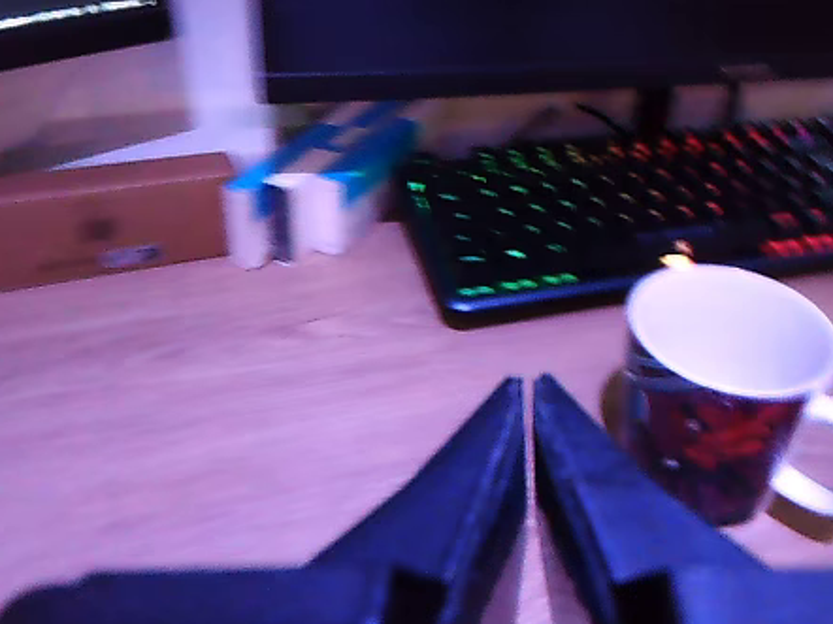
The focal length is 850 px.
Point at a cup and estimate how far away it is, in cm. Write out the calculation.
Location: (735, 359)
Edge pixels: (754, 274), (754, 513)
Size in pixels = 513 - 274 = 239 px
Real size ≈ 9.8 cm
Distance from the camera = focal length · real size / size in pixels = 850 · 9.8 / 239 = 34.9 cm
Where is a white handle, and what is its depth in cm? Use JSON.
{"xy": [794, 485], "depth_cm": 34.0}
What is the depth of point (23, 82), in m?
0.47
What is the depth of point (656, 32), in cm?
46.3
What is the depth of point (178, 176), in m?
0.46
